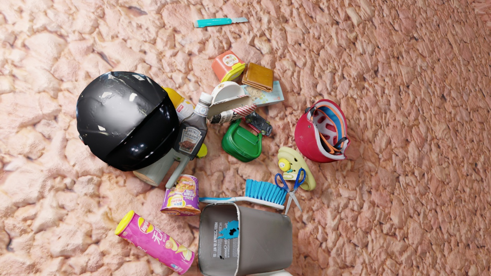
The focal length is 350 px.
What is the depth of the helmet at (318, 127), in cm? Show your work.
Opposite edges: (321, 99), (321, 162)
Actual size parallel to the image plane ~ 23.0 cm
Size in pixels = 162 - 99 = 63 px
Depth = focal length * actual size / size in pixels = 350 * 23.0 / 63 = 127.8 cm
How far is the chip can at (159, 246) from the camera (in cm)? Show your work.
Opposite edges: (121, 220), (191, 264)
Actual size parallel to the image plane ~ 21.9 cm
Size in pixels = sqrt((191 - 121)**2 + (264 - 220)**2) = 83 px
Depth = focal length * actual size / size in pixels = 350 * 21.9 / 83 = 92.3 cm
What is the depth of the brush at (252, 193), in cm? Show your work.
Opposite edges: (199, 198), (284, 205)
Actual size parallel to the image plane ~ 27.1 cm
Size in pixels = sqrt((284 - 199)**2 + (205 - 198)**2) = 85 px
Depth = focal length * actual size / size in pixels = 350 * 27.1 / 85 = 111.6 cm
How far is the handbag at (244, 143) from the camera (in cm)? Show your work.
Opposite edges: (226, 131), (261, 153)
Actual size parallel to the image plane ~ 13.2 cm
Size in pixels = sqrt((261 - 226)**2 + (153 - 131)**2) = 41 px
Depth = focal length * actual size / size in pixels = 350 * 13.2 / 41 = 112.7 cm
